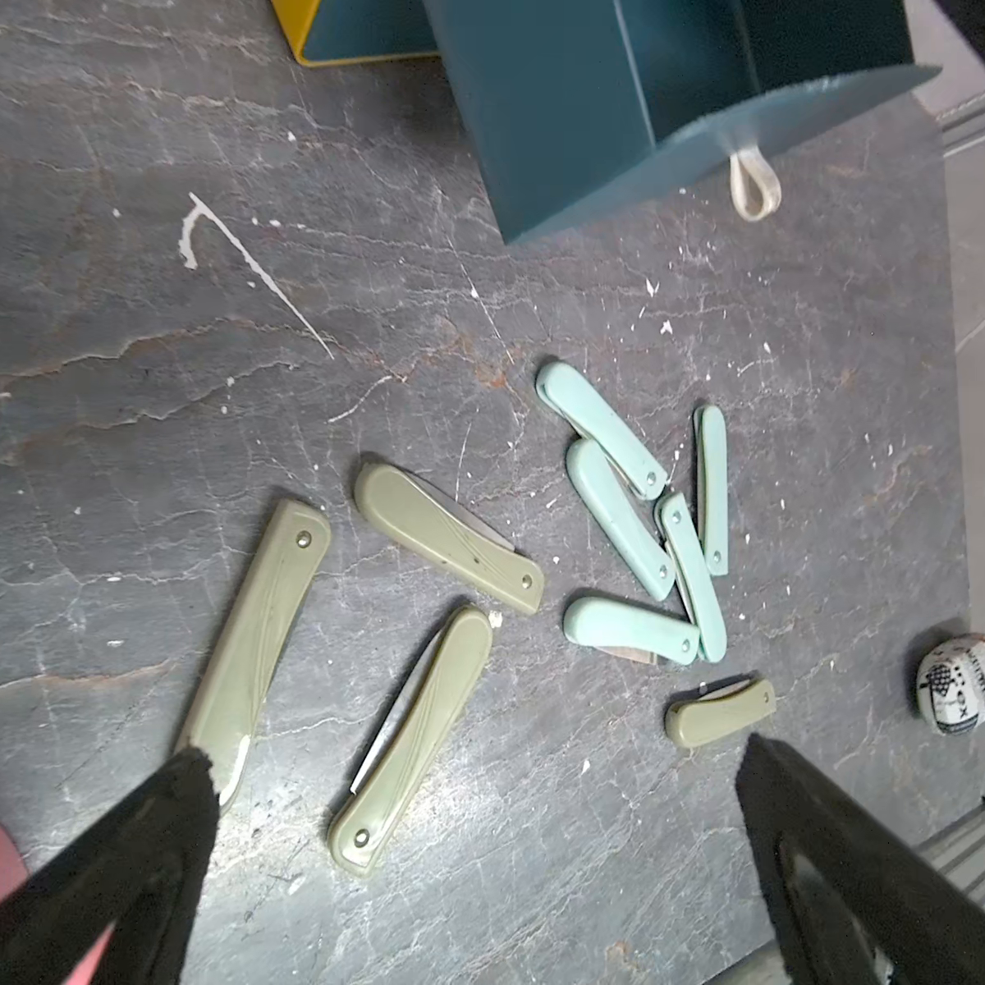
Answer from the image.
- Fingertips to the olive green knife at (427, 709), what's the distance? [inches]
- 5.2 inches.
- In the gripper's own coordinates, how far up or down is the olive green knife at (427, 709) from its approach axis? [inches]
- 3.6 inches down.
